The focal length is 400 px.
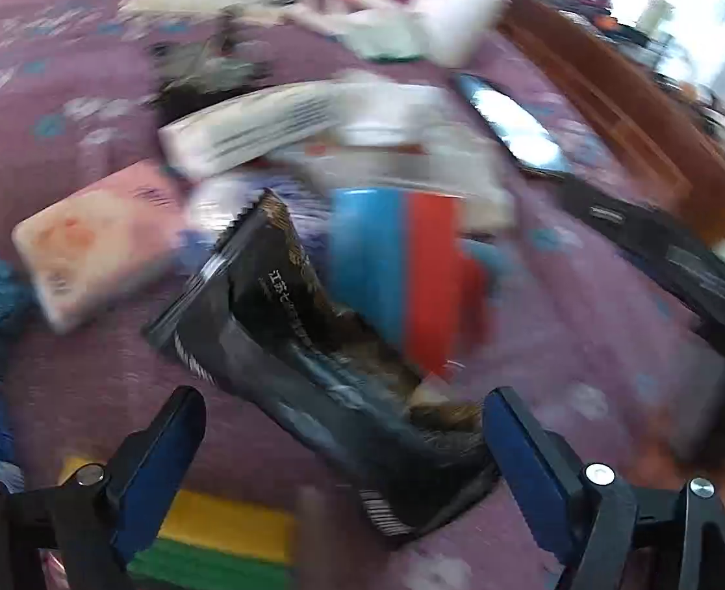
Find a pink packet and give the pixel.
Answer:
(99, 241)

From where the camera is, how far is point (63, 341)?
0.431ft

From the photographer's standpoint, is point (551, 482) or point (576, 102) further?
point (576, 102)

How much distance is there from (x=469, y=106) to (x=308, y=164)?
0.806 feet

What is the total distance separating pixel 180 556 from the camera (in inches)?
3.68

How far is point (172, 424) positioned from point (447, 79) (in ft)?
1.332

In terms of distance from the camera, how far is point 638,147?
2.393 feet

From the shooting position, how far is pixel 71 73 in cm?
21.7

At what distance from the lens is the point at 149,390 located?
0.447 ft

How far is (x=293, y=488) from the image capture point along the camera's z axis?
0.135 m

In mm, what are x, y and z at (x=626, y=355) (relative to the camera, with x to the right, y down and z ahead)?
(184, 43, 231)

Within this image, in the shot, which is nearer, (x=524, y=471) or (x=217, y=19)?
(x=524, y=471)

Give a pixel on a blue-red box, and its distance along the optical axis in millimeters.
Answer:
(399,267), 153 millimeters

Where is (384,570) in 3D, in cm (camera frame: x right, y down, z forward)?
(1.0, 10.5, 12.6)

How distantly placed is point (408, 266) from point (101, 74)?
281 mm

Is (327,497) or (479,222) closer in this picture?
(327,497)

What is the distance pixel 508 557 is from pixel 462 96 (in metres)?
0.385

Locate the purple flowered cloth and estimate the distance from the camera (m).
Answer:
[573, 332], 0.225 m

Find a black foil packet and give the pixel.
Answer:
[307, 364]

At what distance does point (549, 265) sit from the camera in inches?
9.91

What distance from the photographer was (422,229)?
156 millimetres
